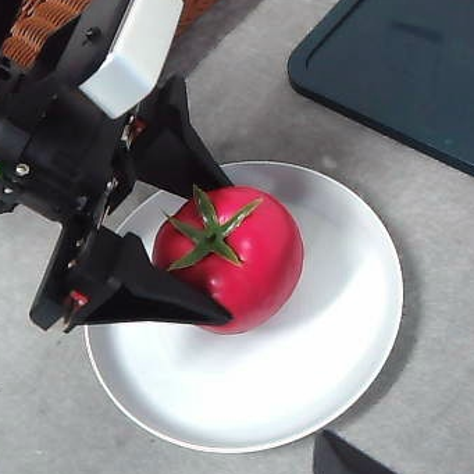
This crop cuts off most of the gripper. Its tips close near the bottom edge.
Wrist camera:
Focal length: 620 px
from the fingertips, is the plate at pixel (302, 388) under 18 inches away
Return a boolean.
True
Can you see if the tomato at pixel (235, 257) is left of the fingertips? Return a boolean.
False
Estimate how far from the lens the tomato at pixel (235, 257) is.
12.2 inches
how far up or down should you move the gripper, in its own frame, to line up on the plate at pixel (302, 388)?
Down 3.8 inches
